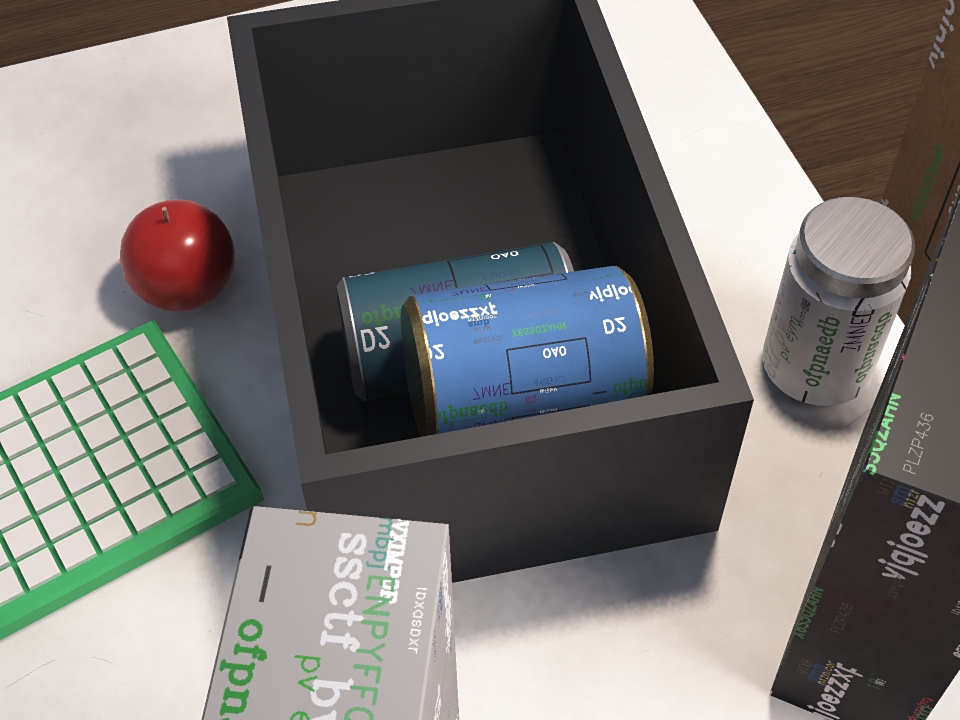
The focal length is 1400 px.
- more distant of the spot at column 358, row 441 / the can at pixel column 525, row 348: spot at column 358, row 441
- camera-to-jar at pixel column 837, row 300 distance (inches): 26.7
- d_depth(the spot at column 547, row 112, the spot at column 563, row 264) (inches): 5.2
